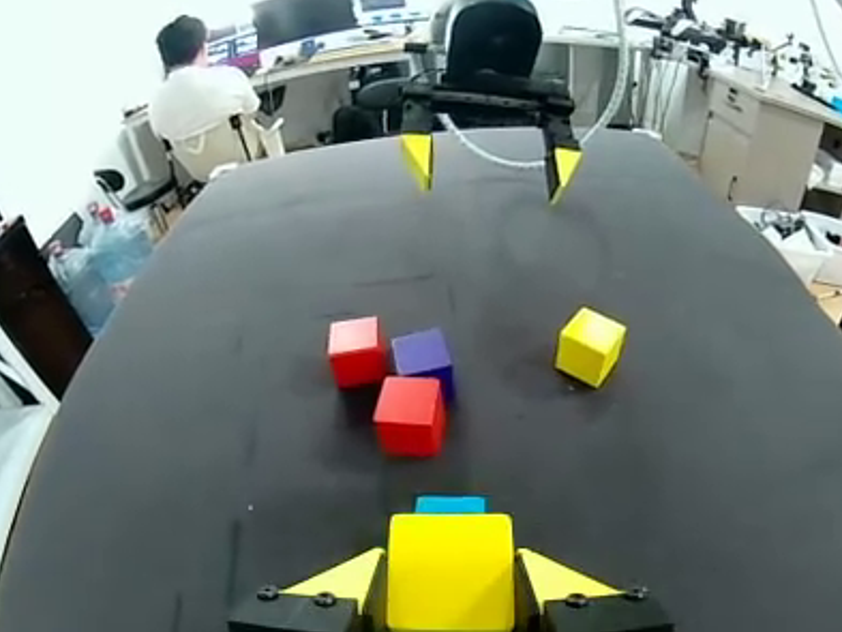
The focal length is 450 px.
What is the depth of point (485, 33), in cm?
25.4
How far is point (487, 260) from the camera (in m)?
0.36
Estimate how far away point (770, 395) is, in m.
0.25
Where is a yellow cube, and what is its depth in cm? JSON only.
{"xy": [450, 562], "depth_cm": 9.9}
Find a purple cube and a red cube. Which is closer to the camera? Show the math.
Purple cube: at (421, 354), depth ≈ 25.0 cm
Red cube: at (412, 412), depth ≈ 22.5 cm
Compare the depths: 22.5 < 25.0
Closer: red cube
